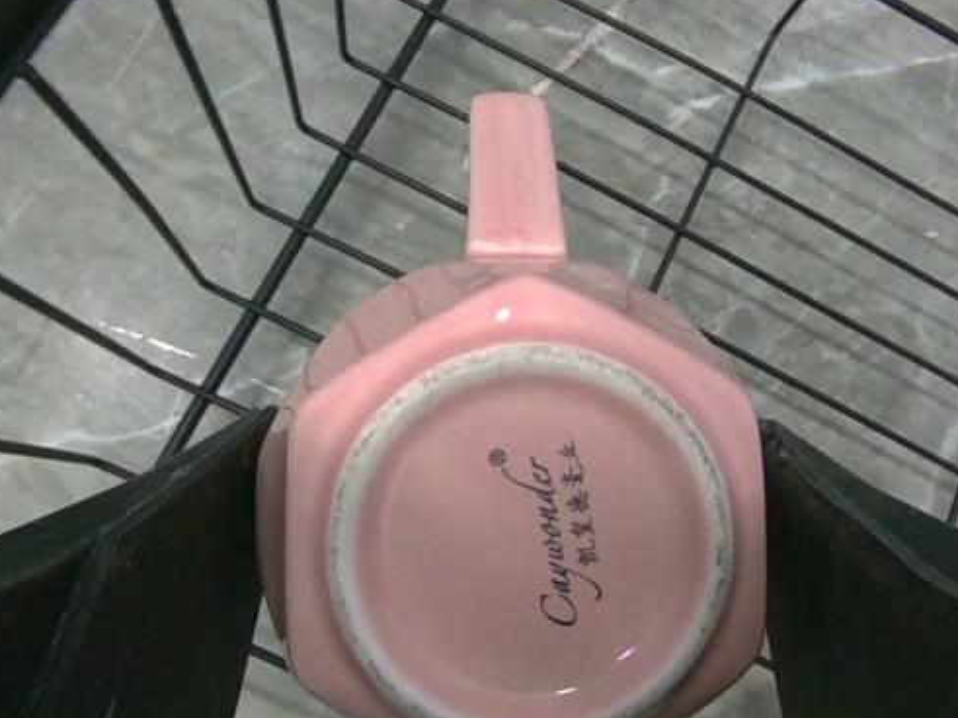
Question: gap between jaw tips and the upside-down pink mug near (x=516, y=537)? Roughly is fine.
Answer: 48 mm.

